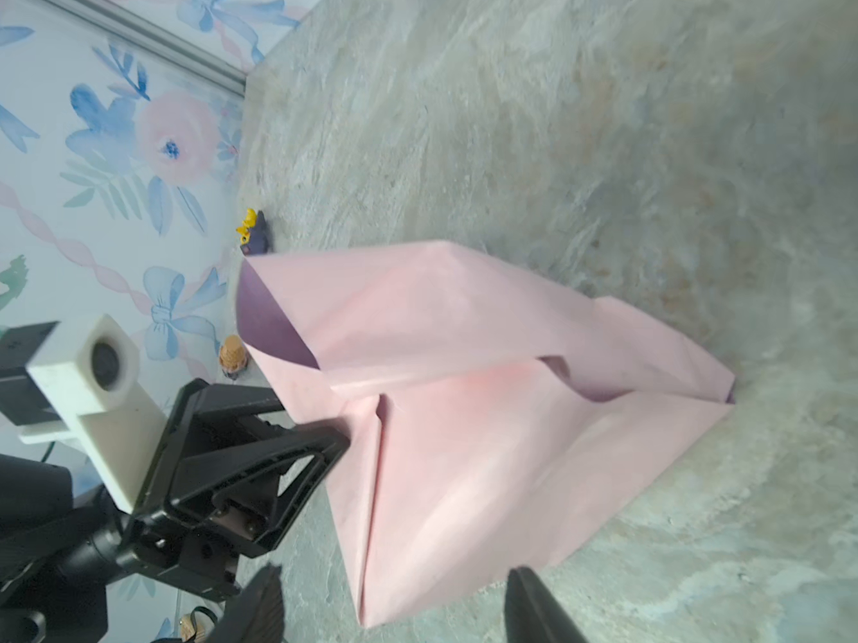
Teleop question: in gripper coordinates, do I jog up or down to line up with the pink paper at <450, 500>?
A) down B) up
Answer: A
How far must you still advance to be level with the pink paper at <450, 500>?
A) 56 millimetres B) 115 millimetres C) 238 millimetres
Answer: A
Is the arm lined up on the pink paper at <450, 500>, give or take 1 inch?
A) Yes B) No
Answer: B
